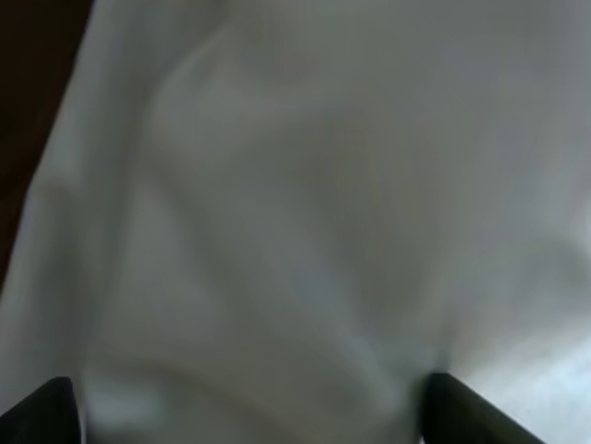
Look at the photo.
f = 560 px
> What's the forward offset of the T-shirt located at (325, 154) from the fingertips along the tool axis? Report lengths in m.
0.058 metres
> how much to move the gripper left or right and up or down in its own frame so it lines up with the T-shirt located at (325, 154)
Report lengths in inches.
0.7 inches to the right, then 0.9 inches up
